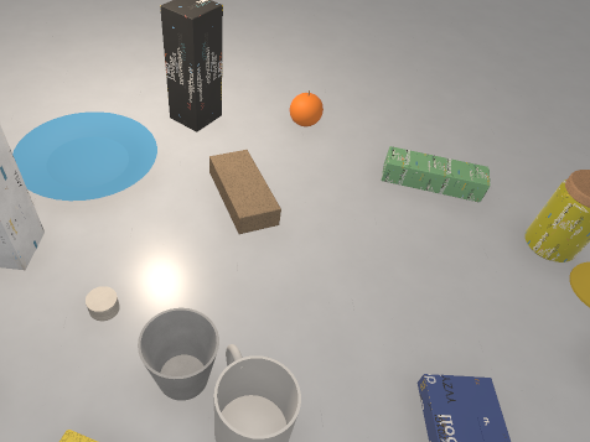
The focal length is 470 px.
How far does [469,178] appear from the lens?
0.827 meters

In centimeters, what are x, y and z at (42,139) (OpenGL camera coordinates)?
(-44.6, 14.5, -81.0)

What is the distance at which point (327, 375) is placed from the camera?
1.908 feet

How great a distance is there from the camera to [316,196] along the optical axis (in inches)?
31.99

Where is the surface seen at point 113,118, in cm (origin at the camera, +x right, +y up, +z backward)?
(-33.8, 19.0, -86.6)

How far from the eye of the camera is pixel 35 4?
119.2 cm

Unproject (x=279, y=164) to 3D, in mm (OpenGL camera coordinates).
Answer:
(-30, 101, -861)

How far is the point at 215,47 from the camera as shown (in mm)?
829

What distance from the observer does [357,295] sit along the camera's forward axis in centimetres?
67.6

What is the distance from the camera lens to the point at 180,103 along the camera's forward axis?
2.877 feet

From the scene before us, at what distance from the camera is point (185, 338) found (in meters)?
0.551

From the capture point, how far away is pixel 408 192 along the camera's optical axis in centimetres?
84.8
